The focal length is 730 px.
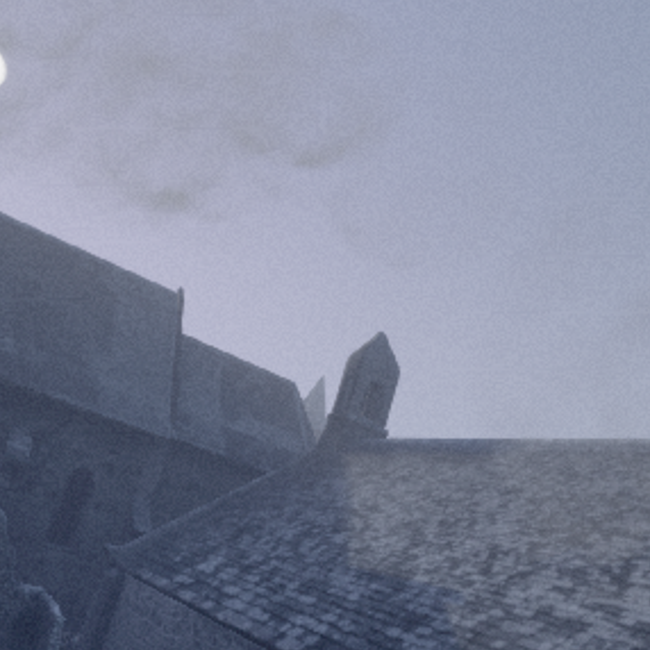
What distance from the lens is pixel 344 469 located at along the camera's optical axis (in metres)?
22.2

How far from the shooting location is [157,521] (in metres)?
24.5

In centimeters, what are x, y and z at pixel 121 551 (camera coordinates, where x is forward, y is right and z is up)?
(2164, -625, -711)

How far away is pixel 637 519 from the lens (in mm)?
12682

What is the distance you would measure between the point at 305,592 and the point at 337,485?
6.53 m

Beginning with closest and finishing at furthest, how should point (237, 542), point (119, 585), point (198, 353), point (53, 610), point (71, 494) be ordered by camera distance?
point (53, 610) < point (237, 542) < point (119, 585) < point (71, 494) < point (198, 353)

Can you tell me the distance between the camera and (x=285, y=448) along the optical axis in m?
28.4

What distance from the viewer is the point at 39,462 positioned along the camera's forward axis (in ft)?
74.0

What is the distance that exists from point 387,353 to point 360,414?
264cm

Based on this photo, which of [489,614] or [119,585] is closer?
[489,614]

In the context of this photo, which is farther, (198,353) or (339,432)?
(198,353)

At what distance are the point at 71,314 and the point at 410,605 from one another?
1788 cm

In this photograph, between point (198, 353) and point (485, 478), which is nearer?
point (485, 478)

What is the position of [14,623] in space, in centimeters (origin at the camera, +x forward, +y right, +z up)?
(1715, -766, -749)

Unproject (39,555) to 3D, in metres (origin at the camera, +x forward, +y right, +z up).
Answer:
(22.06, -8.94, -7.39)

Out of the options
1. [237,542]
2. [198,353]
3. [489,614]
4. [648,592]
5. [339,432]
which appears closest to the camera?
[648,592]

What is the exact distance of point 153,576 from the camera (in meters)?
18.9

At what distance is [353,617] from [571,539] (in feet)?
13.8

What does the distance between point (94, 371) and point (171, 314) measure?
17.1ft

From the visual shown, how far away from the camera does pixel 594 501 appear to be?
14047 mm

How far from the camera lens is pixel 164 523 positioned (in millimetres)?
24652

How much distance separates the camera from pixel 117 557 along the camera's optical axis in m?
21.5

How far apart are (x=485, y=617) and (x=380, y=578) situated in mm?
3123
